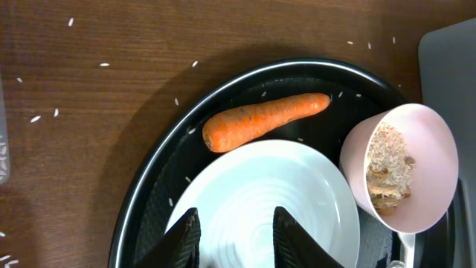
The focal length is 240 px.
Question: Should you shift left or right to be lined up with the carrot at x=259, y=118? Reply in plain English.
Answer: Aligning the TCP with the carrot at x=259, y=118 requires a shift to the right.

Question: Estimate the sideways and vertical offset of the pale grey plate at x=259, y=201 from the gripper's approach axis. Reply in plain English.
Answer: Aligning the claw with the pale grey plate at x=259, y=201 in the gripper's frame takes 2.0 centimetres to the right and 8.1 centimetres down.

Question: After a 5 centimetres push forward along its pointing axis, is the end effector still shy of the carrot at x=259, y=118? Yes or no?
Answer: yes

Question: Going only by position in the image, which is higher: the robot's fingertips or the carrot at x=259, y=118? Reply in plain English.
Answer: The carrot at x=259, y=118 is higher in the image.

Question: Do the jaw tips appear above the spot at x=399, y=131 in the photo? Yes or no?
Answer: No.

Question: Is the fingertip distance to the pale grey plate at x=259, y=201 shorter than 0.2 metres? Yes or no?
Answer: yes

